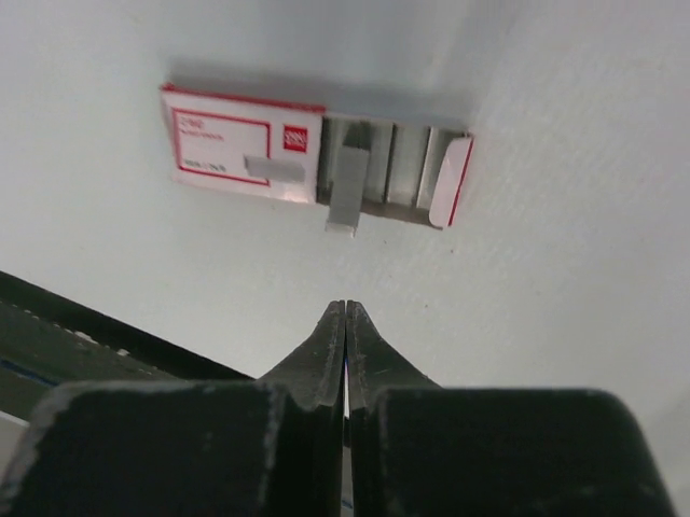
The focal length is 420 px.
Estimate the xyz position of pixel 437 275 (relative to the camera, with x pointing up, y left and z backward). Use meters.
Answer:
(-0.007, -0.041, -0.198)

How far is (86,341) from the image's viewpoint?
10.39 inches

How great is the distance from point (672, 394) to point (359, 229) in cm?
17.8

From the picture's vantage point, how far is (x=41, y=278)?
24.6cm

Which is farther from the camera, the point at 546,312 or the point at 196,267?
the point at 196,267

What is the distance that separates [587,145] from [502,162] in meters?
0.031

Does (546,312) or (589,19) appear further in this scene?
(546,312)

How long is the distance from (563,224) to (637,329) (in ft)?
0.221

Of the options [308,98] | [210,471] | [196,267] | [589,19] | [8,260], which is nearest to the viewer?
[210,471]

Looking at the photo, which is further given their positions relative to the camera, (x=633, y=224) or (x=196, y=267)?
(x=196, y=267)

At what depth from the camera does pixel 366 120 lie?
16.2 centimetres

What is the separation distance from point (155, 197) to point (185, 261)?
0.118ft

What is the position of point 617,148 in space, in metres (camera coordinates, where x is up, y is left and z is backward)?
(0.043, -0.101, -0.157)

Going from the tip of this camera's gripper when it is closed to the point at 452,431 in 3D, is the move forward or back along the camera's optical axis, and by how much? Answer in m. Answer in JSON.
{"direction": "back", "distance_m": 0.116}

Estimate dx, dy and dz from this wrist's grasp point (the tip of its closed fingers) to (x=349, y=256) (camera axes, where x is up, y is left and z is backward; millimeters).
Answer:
(19, -1, -52)

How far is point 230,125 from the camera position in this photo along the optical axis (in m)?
0.168

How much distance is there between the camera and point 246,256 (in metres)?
0.212

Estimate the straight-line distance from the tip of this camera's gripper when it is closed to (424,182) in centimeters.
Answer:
6.2

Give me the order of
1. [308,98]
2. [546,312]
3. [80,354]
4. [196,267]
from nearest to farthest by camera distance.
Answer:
[308,98]
[546,312]
[196,267]
[80,354]

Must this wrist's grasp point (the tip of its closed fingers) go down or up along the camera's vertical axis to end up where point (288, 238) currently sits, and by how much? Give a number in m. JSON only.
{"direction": "up", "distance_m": 0.028}

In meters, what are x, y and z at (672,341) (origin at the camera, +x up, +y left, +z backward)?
(-0.038, -0.150, -0.194)

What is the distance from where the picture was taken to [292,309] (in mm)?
225

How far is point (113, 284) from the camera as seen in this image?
238mm

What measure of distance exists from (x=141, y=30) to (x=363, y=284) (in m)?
0.143

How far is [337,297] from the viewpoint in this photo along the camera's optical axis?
0.215 metres

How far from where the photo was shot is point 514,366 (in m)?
0.218

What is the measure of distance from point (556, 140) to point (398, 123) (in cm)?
6.1
